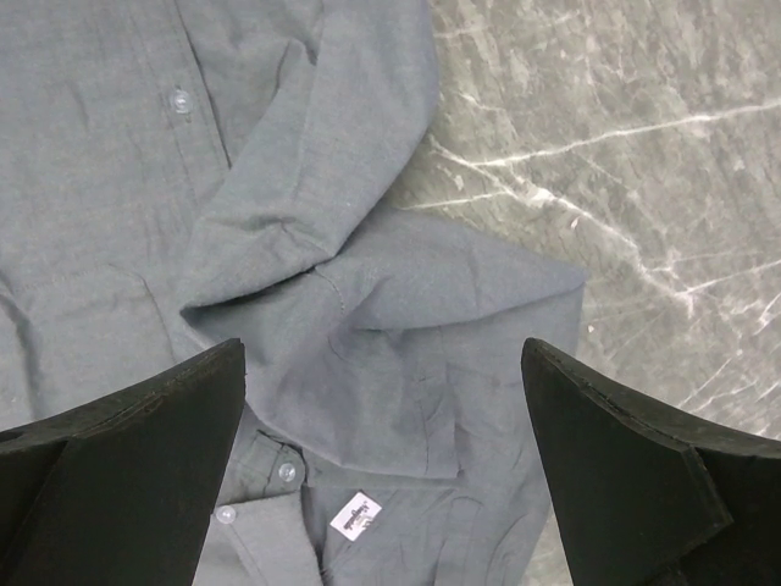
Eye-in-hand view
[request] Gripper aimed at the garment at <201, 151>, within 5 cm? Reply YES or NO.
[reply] NO
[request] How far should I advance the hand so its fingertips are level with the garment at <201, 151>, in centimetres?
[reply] about 15.1 cm
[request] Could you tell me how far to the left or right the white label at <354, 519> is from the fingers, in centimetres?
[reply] left: 2.7 cm
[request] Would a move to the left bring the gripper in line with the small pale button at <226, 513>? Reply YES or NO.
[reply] YES
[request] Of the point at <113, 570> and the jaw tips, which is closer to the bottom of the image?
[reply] the point at <113, 570>
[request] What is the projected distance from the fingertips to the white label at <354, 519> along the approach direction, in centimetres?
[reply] about 1.2 cm
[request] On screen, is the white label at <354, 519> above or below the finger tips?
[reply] below
